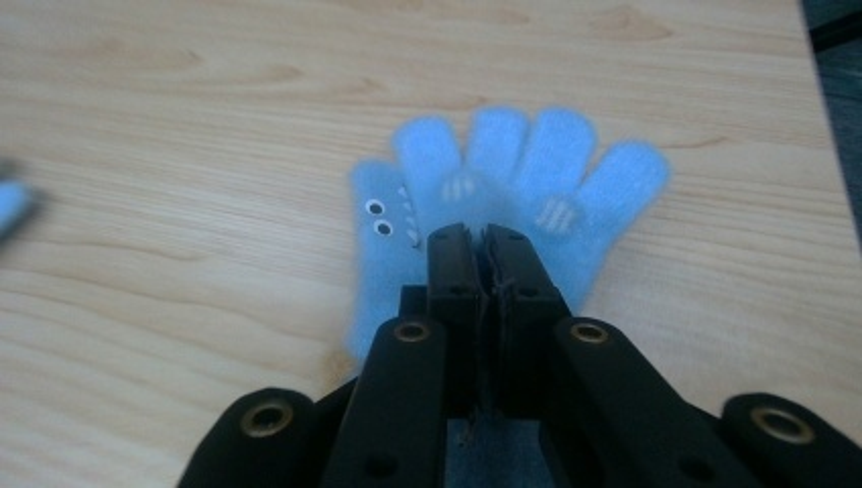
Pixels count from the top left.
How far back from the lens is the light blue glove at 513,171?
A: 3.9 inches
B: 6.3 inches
B
